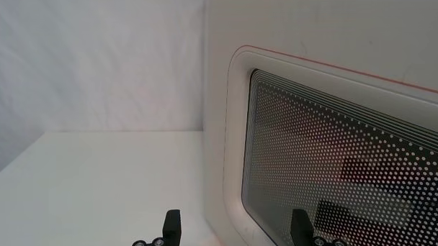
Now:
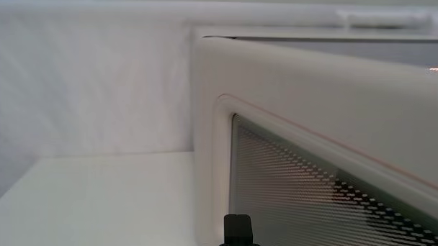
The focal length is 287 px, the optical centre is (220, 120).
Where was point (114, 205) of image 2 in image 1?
[119, 180]
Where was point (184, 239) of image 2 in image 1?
[191, 218]
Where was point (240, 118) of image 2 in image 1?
[261, 73]
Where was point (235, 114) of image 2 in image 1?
[254, 70]
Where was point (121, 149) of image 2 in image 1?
[128, 126]
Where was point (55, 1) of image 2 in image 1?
out of view
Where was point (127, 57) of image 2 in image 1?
[136, 27]
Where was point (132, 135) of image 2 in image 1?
[140, 111]
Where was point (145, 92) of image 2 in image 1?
[154, 66]
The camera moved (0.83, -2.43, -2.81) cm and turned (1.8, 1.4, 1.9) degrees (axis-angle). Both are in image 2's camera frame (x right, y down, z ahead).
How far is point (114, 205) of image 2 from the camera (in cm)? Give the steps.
In image 1: (119, 180)
Lens distortion: small
Without the rotation = (119, 180) rotated by (-1.8, -1.4, -1.9) degrees = (113, 194)
Shift in y = 194 - 205 = -11 px
Pixels from centre = 194 - 120 = 74 px
Depth = (focal length · move down - pixels from centre · move ahead) / shift = (287 · (-2.43) - 74 · (-2.81)) / (-11) = (-697.41 - (-207.94)) / (-11) = -489.47 / (-11) = 44.5 cm
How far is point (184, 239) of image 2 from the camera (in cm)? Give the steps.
In image 1: (191, 218)
Lens distortion: small
Without the rotation = (191, 218) rotated by (-1.8, -1.4, -1.9) degrees = (187, 229)
Shift in y = 229 - 239 = -10 px
Pixels from centre = 229 - 120 = 109 px
Depth = (focal length · move down - pixels from centre · move ahead) / shift = (287 · (-2.43) - 109 · (-2.81)) / (-10) = (-697.41 - (-306.29)) / (-10) = -391.12 / (-10) = 39.1 cm
